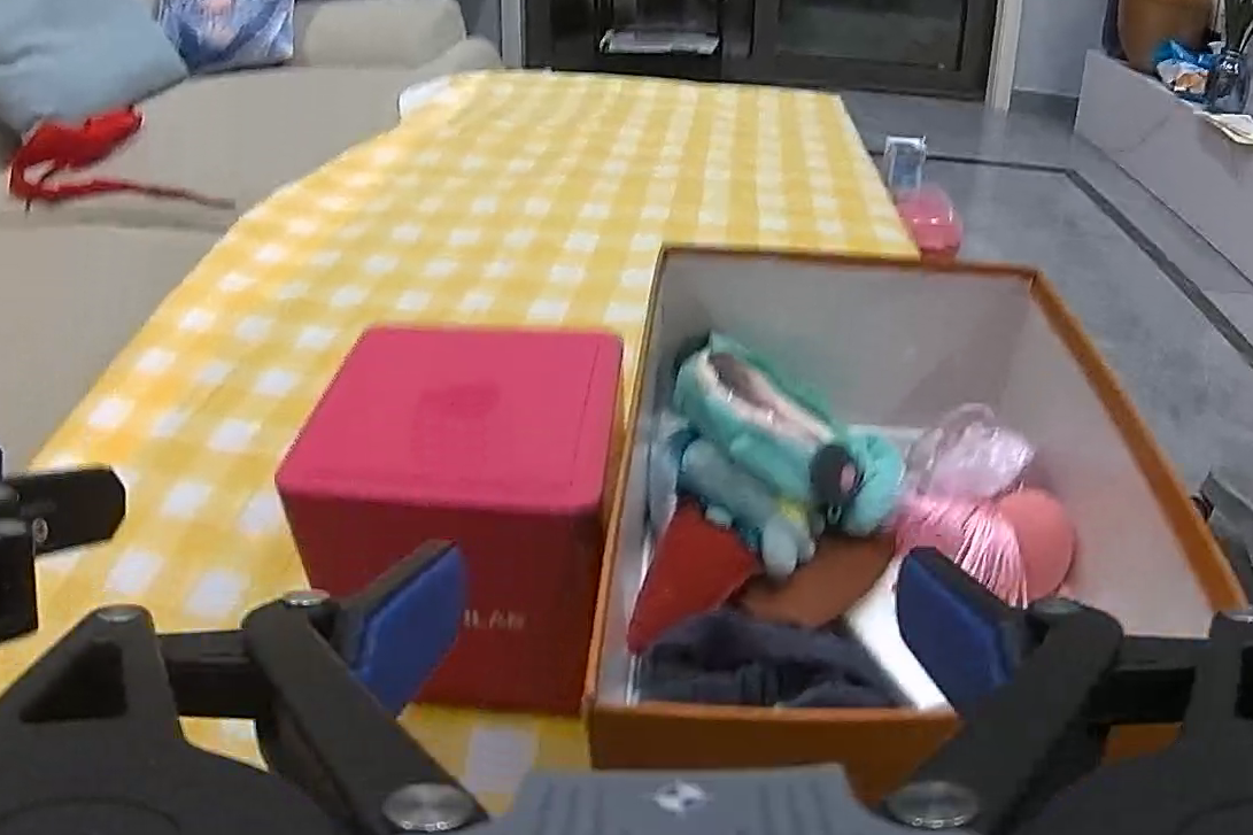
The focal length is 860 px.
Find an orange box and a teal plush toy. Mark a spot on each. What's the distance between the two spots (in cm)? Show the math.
Orange box: pixel (898, 340), depth ≈ 47.8 cm
Teal plush toy: pixel (776, 433), depth ≈ 38.8 cm
Gap across the image ≈ 9.0 cm
Depth gap = 47.8 − 38.8 = 9.0 cm
Distance = √(gap across the image² + depth gap²) = √(9.0² + 9.0²) = 12.7 cm
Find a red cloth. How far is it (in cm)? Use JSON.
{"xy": [55, 148], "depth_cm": 84.5}
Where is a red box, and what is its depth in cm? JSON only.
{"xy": [477, 439], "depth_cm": 30.2}
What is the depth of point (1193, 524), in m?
0.271
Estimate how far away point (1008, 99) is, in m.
2.857
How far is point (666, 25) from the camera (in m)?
2.902
